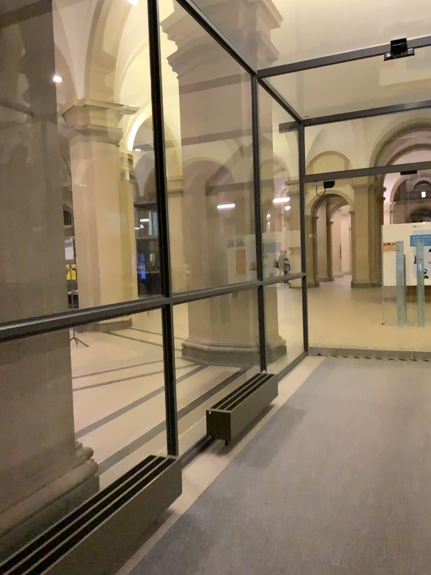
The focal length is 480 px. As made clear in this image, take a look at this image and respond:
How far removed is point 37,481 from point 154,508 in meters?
0.64

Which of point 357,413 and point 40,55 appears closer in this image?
point 40,55

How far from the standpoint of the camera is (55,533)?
2.00 metres

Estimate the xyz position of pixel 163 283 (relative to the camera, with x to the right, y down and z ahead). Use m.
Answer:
(-0.34, -0.03, 3.14)

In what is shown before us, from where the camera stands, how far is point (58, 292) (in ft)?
9.01

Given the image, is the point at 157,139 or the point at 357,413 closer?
the point at 157,139

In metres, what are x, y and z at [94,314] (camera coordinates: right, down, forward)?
(-0.61, 0.14, 2.42)

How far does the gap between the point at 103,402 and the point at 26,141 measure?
282 centimetres

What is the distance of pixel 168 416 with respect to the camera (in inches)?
117

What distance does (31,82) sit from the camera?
2568 mm

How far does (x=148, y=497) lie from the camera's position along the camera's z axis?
2398 mm

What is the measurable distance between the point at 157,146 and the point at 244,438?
2253 mm

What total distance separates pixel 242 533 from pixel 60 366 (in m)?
1.31

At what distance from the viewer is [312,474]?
9.99 ft

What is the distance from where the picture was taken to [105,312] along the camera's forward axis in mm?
2503

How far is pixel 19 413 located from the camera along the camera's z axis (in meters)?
2.46

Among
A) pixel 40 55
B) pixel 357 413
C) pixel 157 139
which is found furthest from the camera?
pixel 357 413

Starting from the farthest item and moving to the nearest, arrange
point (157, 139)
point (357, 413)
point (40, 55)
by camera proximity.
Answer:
point (357, 413) → point (157, 139) → point (40, 55)

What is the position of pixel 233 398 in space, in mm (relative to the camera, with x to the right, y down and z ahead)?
(144, 884, 3858)

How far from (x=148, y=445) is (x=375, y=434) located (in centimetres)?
173

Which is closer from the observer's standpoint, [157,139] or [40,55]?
[40,55]

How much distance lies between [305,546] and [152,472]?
2.75 ft

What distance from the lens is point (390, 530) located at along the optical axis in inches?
95.2
